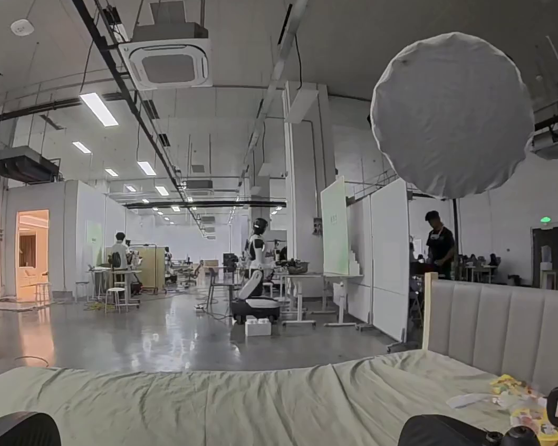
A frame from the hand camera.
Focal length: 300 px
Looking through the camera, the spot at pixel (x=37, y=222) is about 5.8 metres away.
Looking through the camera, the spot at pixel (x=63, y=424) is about 0.5 metres away.
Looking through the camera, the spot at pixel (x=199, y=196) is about 7.9 metres away.
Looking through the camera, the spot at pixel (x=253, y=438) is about 0.6 metres away.
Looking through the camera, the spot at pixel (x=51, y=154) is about 6.1 metres away.
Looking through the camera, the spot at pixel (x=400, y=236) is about 3.1 metres away.
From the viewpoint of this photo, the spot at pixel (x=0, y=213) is 5.2 metres away.
